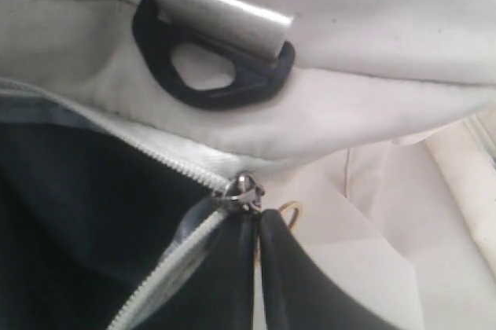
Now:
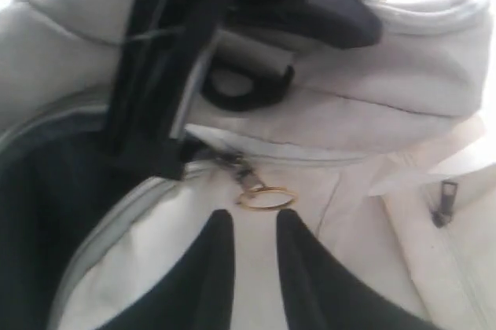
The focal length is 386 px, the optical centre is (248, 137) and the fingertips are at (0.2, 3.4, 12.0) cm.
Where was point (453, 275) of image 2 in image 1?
out of view
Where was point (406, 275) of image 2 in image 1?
[467, 234]
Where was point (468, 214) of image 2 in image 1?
out of view
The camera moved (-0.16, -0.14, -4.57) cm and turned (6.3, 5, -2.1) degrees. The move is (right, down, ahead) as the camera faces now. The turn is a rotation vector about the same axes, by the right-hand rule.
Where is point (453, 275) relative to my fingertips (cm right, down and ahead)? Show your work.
In image 1: out of view, so can't triangulate
Depth ~ 28.1 cm
Right of the camera ~ 14.8 cm
Down from the camera ~ 9.9 cm
From the fingertips = (right, down, depth) - fingertips = (14.8, 9.9, 28.1) - (0.2, 3.4, 12.0) = (14.6, 6.5, 16.1) cm
Between the fingers? no
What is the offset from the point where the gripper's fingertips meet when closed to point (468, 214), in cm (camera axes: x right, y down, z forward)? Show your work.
In image 1: out of view, so can't triangulate
Depth ~ 29.0 cm
Right of the camera ~ 16.4 cm
Down from the camera ~ 5.7 cm
From the fingertips = (right, down, depth) - fingertips = (16.4, 5.7, 29.0) - (0.2, 3.4, 12.0) = (16.2, 2.3, 17.0) cm
Between the fingers? no
